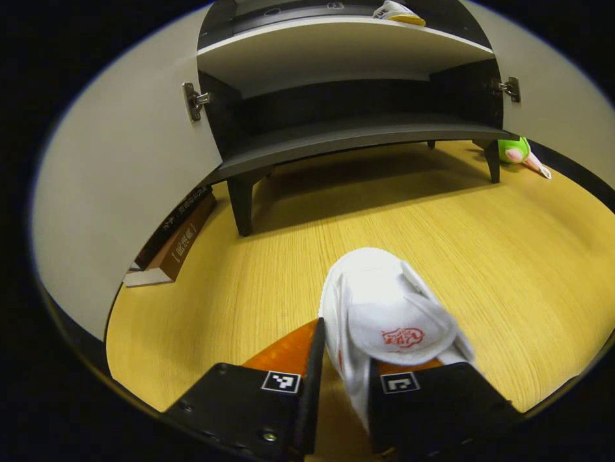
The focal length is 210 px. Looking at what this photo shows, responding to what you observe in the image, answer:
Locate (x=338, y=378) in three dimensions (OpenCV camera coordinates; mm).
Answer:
(16, 127, 120)

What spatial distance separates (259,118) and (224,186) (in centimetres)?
22.5

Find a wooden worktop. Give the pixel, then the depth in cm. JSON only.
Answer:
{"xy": [520, 256], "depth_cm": 14.2}

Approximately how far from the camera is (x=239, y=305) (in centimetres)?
21.1

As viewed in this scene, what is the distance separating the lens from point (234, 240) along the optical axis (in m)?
0.32

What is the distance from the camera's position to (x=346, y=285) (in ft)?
0.55

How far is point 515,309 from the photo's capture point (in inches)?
4.05

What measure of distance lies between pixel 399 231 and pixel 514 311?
0.569 feet

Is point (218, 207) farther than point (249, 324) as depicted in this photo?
Yes

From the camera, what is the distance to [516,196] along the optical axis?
21.4 centimetres

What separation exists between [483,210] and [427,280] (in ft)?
0.56

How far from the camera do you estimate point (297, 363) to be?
8.9 centimetres

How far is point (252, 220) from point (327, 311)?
238 mm

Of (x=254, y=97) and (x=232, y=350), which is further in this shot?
(x=254, y=97)

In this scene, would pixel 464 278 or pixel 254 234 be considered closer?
pixel 464 278

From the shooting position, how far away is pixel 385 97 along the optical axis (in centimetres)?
37.0

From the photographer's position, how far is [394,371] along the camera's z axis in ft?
0.24

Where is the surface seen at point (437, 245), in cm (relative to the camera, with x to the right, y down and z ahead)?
(14.4, 1.9, 19.9)
